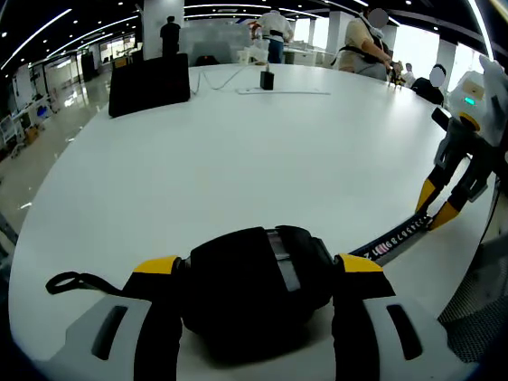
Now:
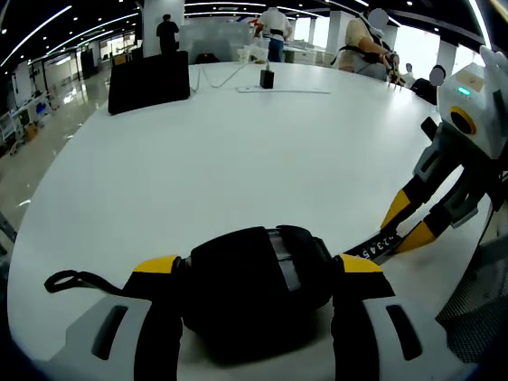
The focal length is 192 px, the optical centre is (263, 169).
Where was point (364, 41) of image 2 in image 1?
[365, 42]
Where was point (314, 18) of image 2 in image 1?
[313, 19]
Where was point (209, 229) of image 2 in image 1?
[209, 230]
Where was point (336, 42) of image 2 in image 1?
[336, 43]
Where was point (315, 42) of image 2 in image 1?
[314, 42]
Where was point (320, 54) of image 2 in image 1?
[320, 55]
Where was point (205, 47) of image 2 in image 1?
[205, 49]
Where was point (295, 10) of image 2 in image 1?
[294, 11]
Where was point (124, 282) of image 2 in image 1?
[124, 283]
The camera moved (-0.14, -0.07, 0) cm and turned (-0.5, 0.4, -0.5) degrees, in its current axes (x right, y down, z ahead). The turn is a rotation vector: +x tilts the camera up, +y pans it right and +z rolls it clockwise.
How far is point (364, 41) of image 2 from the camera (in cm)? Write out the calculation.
Match in image 1: (365, 42)
Lens distortion: too large to triangulate
Depth ~ 108.7 cm
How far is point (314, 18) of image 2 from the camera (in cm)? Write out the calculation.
Match in image 1: (313, 19)
Lens distortion: too large to triangulate
Depth ~ 495.3 cm
